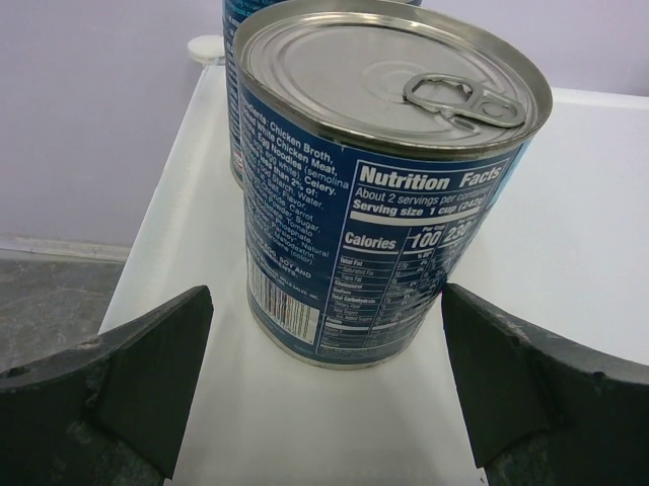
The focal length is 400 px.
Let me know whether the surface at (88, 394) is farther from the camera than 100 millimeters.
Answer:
No.
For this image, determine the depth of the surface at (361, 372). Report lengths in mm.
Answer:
158 millimeters.
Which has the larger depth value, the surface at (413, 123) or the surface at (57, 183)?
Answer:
The surface at (57, 183).
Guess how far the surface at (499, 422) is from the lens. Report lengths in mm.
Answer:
98 millimeters.
